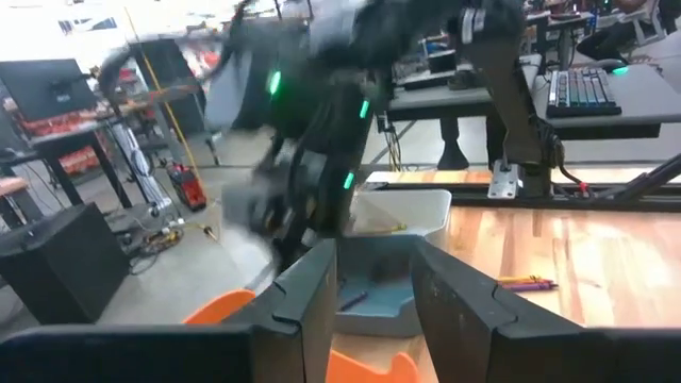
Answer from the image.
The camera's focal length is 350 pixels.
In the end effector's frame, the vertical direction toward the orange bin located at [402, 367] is down.
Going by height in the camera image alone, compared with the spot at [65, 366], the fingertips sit higher.
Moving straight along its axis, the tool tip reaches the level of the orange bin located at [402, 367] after 13 centimeters.
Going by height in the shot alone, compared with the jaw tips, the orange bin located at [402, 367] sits lower.
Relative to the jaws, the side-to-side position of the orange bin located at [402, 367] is 4 centimeters to the right.
